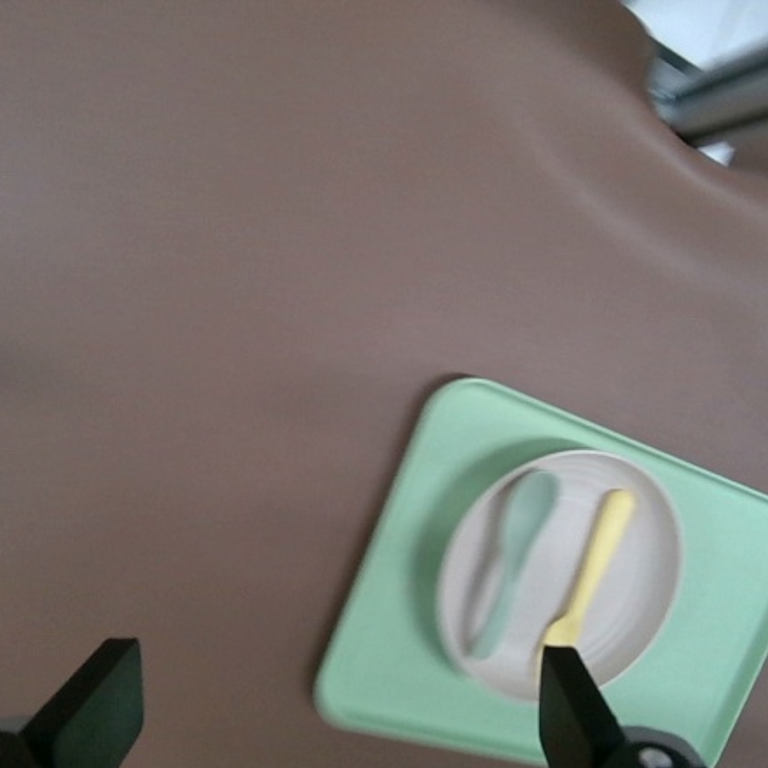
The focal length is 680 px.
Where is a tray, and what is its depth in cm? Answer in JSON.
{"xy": [388, 681], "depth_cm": 49.0}
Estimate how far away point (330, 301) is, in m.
0.436
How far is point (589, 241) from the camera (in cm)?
47.8
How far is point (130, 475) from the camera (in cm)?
42.1
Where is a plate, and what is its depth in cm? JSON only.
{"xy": [632, 603], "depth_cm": 52.6}
